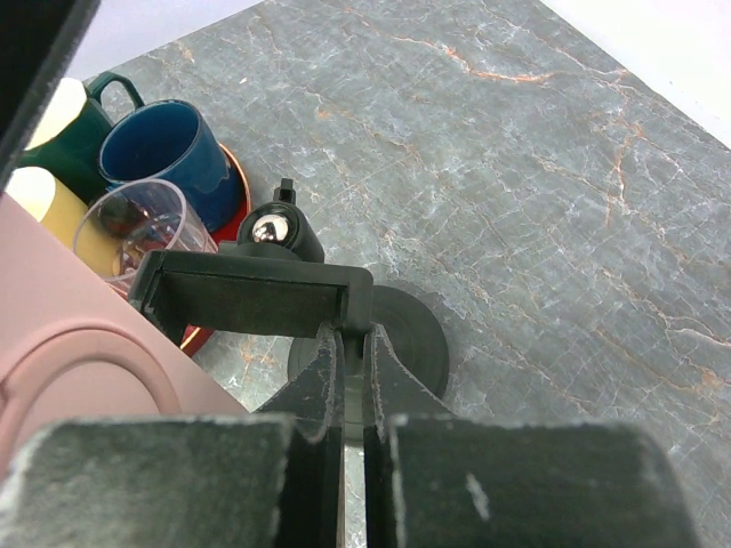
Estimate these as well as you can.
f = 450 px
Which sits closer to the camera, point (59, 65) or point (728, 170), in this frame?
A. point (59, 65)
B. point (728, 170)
A
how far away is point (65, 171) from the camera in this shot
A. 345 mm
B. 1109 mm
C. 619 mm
A
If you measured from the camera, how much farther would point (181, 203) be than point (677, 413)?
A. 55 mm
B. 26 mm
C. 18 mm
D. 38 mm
A
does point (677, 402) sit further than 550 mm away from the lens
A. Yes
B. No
B
